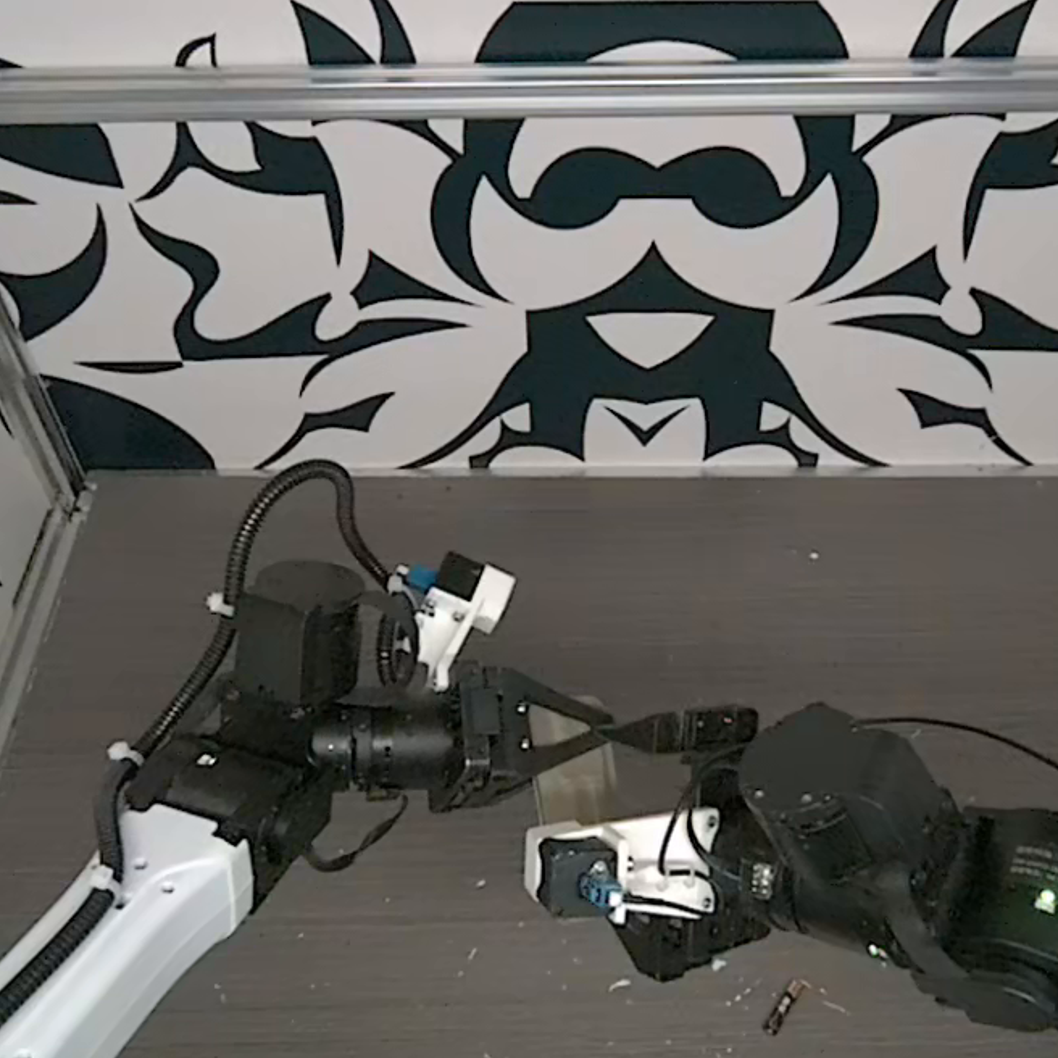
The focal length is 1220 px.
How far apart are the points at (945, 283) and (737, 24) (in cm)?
31.7
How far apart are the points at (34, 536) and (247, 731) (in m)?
0.737
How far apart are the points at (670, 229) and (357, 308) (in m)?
0.295
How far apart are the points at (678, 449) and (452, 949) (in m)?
0.561
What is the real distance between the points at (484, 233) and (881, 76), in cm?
35.1
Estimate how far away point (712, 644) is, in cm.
111.0
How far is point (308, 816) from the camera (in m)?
0.614
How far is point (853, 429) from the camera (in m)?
1.240
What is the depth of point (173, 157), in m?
1.003
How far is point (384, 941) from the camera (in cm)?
93.0
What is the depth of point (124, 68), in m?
0.948
